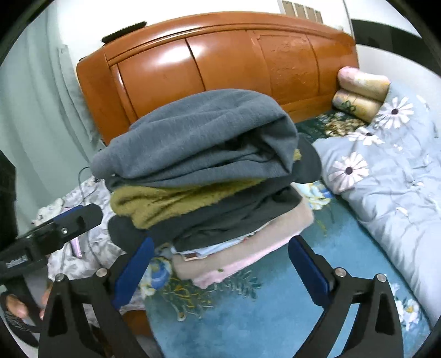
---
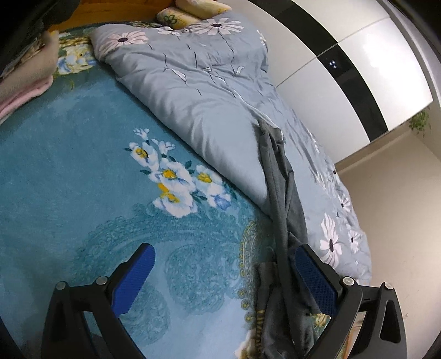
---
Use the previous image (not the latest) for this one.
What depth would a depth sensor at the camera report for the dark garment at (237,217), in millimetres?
245 mm
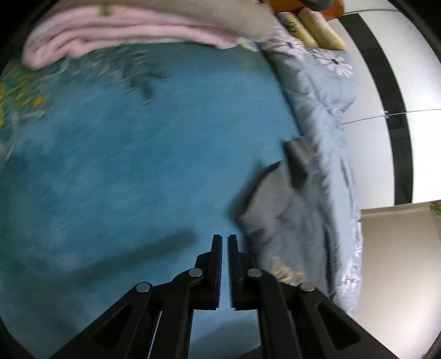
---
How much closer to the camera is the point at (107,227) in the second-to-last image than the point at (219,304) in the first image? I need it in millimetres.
104 mm
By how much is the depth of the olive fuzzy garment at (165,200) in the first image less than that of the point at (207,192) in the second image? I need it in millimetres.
140 mm
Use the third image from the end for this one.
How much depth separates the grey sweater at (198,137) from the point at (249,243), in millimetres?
149 mm
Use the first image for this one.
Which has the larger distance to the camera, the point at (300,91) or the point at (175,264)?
the point at (300,91)
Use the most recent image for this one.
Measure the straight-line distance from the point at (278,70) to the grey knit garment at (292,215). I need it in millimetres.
337 mm
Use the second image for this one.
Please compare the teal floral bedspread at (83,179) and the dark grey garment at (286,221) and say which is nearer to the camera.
the teal floral bedspread
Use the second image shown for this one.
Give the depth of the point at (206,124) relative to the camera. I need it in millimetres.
335 mm
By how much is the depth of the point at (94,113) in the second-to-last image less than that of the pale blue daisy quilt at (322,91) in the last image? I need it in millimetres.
185 mm
